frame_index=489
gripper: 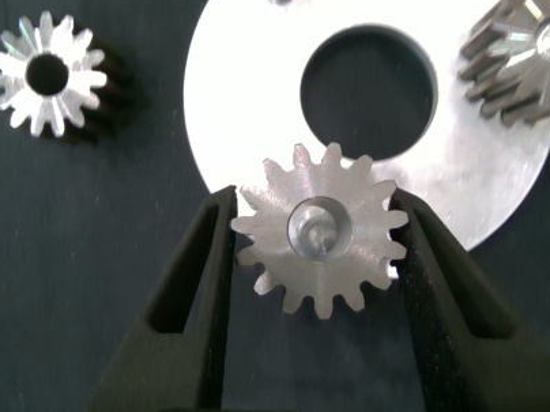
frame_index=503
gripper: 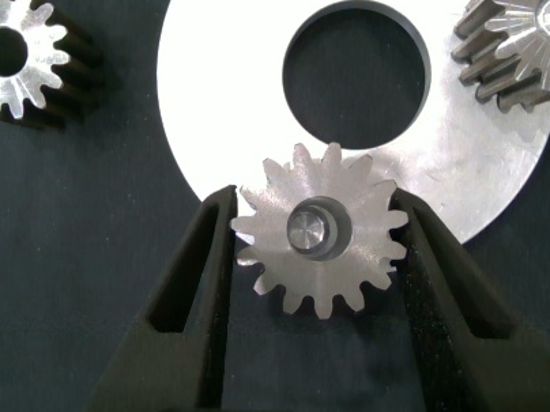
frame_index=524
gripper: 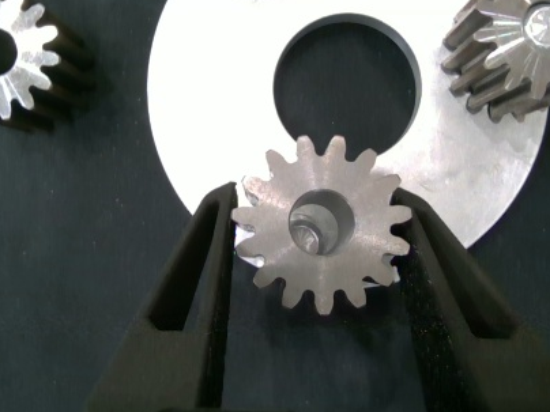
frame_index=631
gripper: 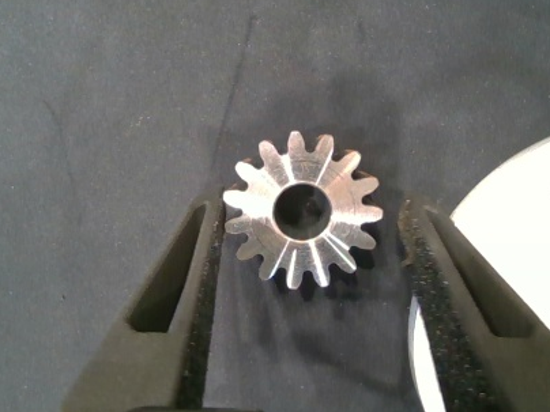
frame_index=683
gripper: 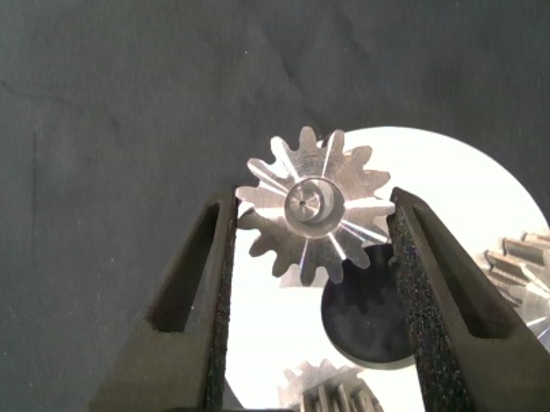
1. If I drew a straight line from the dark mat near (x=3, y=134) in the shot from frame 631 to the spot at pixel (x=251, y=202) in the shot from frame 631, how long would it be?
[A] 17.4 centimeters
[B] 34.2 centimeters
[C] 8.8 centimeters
C
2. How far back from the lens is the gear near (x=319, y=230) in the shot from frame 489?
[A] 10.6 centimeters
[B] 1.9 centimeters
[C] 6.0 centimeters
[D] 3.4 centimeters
A
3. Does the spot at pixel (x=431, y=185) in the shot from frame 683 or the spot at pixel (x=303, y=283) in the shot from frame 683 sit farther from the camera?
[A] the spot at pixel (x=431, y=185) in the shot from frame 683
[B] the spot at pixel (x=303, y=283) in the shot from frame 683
A
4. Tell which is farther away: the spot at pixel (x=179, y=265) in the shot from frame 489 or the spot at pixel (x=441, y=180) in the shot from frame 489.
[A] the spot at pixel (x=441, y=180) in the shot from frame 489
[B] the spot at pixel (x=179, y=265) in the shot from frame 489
A
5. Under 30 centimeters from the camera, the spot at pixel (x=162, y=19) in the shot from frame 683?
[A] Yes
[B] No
A
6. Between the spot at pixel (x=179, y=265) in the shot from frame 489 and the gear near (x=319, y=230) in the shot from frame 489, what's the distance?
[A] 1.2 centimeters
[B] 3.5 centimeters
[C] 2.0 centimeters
B
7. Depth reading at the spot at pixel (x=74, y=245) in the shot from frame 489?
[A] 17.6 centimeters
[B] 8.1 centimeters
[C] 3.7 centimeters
A
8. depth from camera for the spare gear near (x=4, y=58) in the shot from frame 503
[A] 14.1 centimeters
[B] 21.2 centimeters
A
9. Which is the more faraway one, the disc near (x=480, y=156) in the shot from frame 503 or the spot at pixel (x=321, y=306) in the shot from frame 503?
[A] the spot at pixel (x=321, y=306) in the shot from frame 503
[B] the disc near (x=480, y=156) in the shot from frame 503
B
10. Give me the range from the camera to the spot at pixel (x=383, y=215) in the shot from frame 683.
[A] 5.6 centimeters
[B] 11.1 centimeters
B
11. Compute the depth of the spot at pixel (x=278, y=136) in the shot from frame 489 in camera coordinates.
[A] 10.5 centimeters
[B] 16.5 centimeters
B
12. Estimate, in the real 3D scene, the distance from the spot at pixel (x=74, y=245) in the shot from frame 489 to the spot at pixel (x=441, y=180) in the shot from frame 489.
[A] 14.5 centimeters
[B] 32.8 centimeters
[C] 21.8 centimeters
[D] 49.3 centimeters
A
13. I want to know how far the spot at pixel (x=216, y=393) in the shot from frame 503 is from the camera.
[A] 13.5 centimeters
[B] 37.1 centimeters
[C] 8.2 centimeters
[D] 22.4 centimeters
C
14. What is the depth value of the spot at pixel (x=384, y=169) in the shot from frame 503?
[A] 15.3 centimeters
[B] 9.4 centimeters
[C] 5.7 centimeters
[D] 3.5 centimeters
A
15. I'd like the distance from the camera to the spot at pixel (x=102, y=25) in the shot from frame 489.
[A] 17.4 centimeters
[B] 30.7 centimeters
A
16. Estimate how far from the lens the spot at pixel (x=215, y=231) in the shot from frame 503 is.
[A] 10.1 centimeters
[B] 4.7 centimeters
A
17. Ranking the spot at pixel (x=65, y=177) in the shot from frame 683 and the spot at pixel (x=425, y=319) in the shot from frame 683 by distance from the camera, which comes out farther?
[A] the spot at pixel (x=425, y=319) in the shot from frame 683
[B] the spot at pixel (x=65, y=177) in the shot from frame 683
B
